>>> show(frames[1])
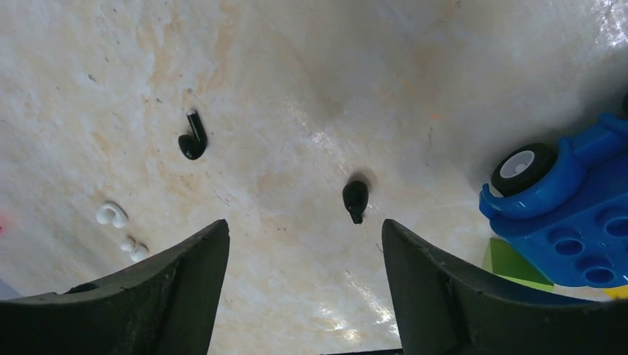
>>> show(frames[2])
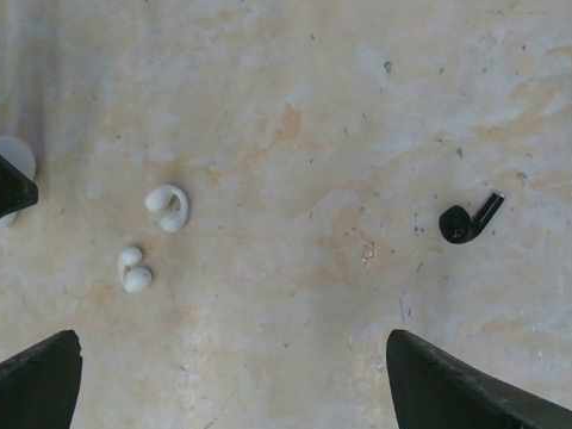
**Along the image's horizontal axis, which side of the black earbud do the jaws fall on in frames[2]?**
Left

